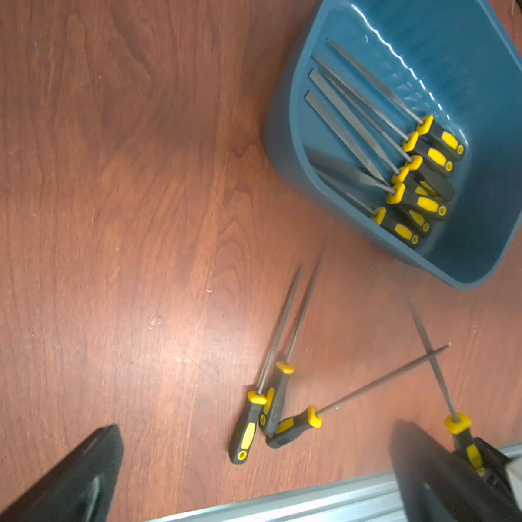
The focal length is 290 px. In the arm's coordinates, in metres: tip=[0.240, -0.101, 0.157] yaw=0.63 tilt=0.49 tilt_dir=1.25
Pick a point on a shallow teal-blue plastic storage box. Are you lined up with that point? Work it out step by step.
Shallow teal-blue plastic storage box: at (437, 48)
Going straight down, the gripper lands at: (184, 299)
Error right in the image ≈ 0.201 m
Error up in the image ≈ 0.182 m
Image right, in the arm's axes = (cos(yaw), sin(yaw)) = (cos(0.63), sin(0.63)) = (0.808, 0.589)
Image up, in the arm's axes = (-sin(yaw), cos(yaw)) = (-0.589, 0.808)
Move = error right × image right + error up × image up = 0.201 × (0.808, 0.589) + 0.182 × (-0.589, 0.808) = (0.055, 0.265) m
New position = tip + move = (0.240, -0.101) + (0.055, 0.265) = (0.295, 0.164) m
Distance to move = √(0.055² + 0.265²) = 0.271 m
Lined up (within 0.02 m)? 0.271 ≥ 0.02, so no
